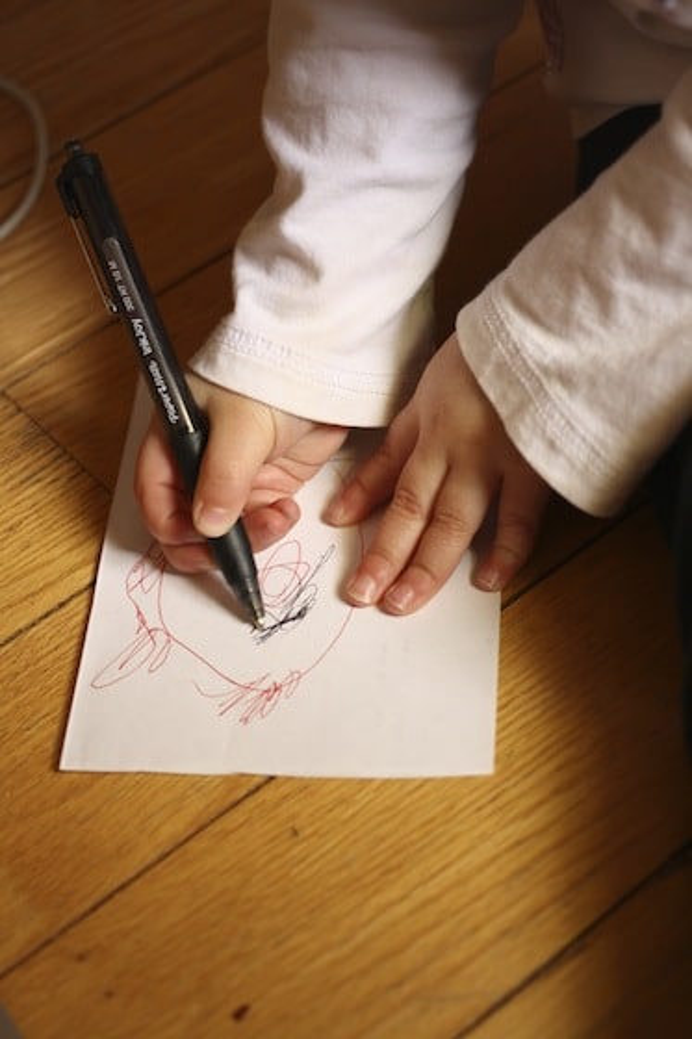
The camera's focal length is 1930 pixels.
Input: The black marker pen length (m)?
Output: Approximately 0.135 m
Input: Estimate the white sheet of paper's real width, not how big it looks in the image. [m]
Output: Approximately 0.106 m
